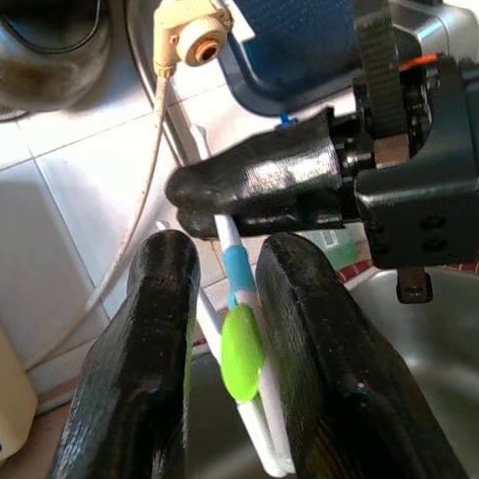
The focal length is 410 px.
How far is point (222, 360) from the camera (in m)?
0.11
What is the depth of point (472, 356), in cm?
43.6
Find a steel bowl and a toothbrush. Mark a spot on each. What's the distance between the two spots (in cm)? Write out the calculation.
Steel bowl: at (34, 61), depth ≈ 41.5 cm
Toothbrush: at (260, 412), depth ≈ 9.7 cm
Gap in the image plane ≈ 28.9 cm
Depth gap = 41.5 − 9.7 = 31.8 cm
Straight-line distance = √(gap in the image plane² + depth gap²) = √(28.9² + 31.8²) = 43.0 cm
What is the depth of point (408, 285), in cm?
14.2
